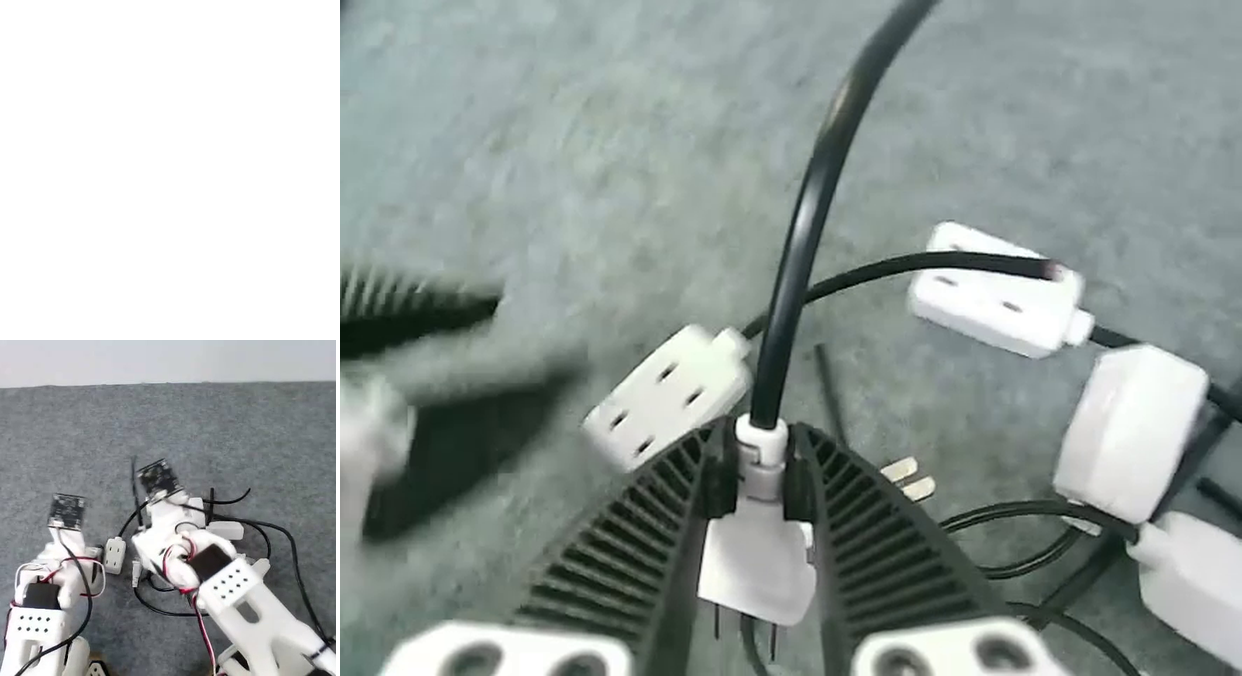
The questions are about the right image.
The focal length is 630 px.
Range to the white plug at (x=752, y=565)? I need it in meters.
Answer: 0.137 meters
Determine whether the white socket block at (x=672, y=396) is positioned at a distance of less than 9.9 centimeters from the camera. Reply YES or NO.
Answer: NO
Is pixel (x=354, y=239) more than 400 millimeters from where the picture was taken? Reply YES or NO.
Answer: NO
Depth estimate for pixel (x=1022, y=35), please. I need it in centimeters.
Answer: 24.7 centimeters
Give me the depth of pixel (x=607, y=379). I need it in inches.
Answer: 8.6 inches
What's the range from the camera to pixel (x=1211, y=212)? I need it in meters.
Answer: 0.224 meters
